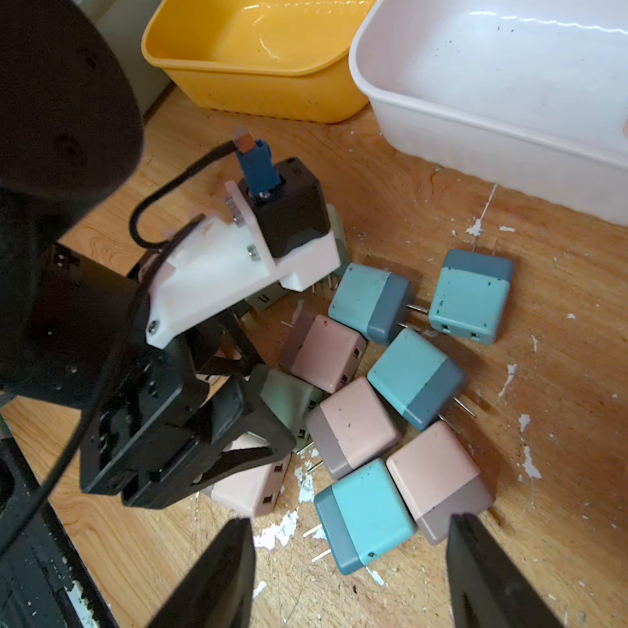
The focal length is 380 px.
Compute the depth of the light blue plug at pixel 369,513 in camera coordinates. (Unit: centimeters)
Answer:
20.4
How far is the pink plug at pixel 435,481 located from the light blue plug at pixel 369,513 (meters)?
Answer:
0.039
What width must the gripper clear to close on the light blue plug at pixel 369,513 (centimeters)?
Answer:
4.4
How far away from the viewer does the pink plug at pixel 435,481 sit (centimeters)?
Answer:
19.9
